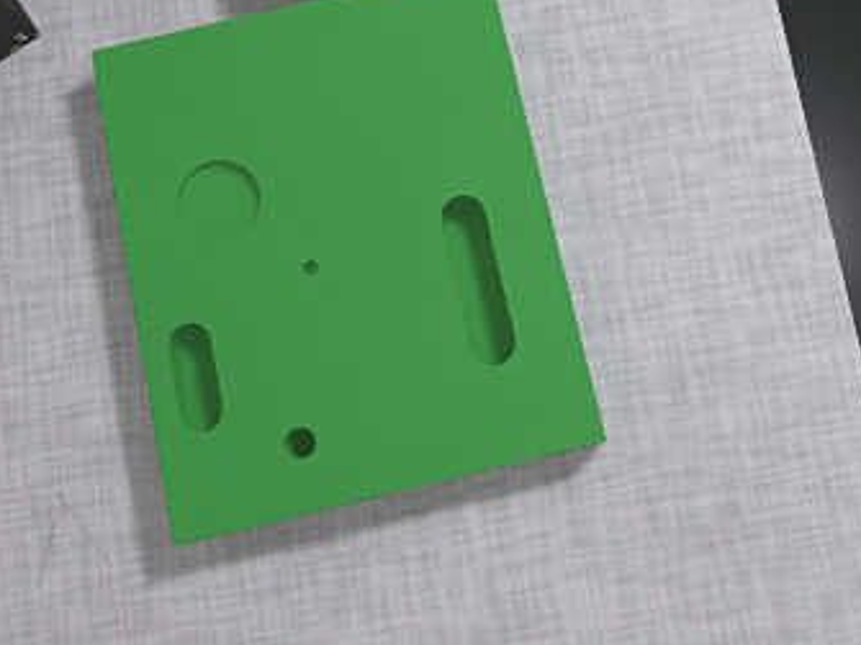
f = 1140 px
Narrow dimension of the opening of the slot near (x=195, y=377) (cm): 1.3
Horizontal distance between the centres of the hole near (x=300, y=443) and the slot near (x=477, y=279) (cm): 7.3
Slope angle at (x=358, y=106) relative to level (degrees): 0
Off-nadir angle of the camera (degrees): 9
